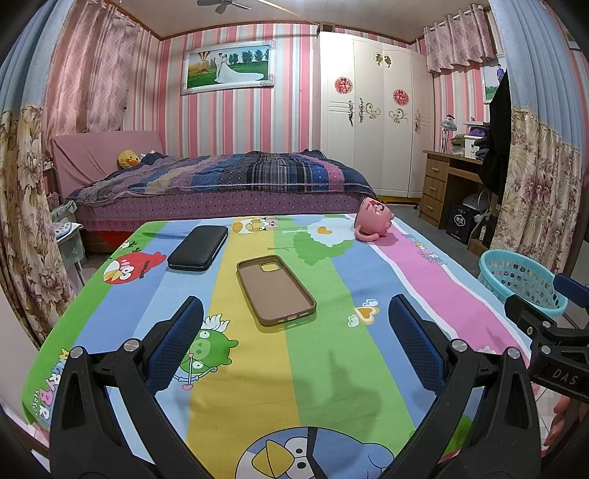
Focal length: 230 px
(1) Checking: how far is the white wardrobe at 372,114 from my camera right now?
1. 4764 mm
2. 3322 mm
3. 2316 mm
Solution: 3
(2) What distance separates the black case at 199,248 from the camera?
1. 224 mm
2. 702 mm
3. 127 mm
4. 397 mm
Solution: 4
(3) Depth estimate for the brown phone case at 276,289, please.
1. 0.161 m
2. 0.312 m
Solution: 2
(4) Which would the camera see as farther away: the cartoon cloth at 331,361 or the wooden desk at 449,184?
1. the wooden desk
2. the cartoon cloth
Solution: 1
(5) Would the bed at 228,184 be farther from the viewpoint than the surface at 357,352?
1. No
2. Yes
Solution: 2
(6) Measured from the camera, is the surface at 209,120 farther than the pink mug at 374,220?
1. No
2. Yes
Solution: 2
